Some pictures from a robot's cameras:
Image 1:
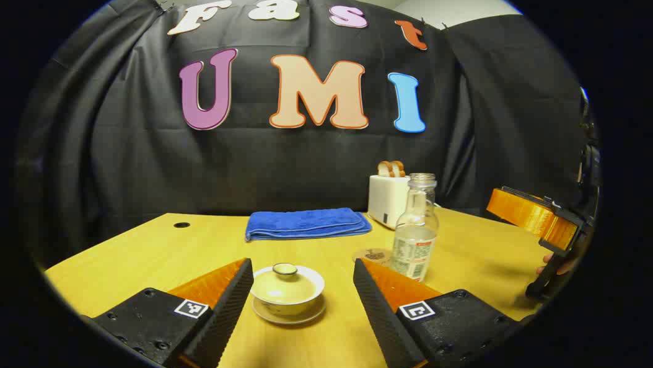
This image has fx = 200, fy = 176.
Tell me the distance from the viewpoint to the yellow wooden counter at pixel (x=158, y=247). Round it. Estimated at 31 centimeters.
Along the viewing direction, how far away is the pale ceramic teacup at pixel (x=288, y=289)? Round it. Looks like 17 centimeters.
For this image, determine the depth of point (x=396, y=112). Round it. I'd estimate 68 centimeters.
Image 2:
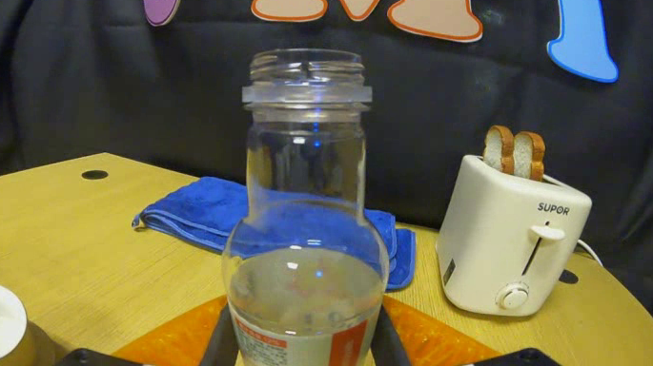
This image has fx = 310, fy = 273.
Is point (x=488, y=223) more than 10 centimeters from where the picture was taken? yes
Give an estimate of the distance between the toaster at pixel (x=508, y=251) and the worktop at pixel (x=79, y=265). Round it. 44 centimeters or so.
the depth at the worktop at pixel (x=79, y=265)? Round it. Somewhere near 24 centimeters.
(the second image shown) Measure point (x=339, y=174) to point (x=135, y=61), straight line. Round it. Straight line: 66 centimeters.
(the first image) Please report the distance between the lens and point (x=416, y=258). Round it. It's about 21 centimeters away.
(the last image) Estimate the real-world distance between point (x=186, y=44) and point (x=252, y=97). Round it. 53 centimeters
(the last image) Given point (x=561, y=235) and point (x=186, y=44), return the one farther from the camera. It would be point (x=186, y=44).
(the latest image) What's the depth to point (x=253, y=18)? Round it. Depth: 44 centimeters.
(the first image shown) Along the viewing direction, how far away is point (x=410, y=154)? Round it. Roughly 72 centimeters from the viewpoint.
